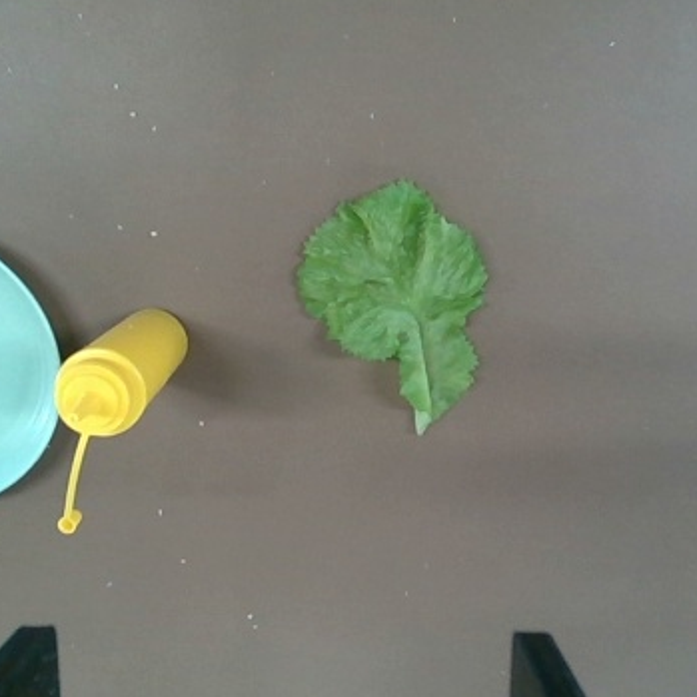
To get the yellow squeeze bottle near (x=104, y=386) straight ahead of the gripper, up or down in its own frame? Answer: up
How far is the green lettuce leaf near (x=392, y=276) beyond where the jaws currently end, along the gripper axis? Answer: 0.367 metres
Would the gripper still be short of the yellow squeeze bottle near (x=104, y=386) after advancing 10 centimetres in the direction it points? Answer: yes
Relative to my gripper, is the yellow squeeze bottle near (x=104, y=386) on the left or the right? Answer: left
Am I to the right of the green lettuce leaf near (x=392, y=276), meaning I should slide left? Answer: no
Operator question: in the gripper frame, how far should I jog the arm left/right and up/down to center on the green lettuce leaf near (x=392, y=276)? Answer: right by 0.048 metres and up by 0.080 metres
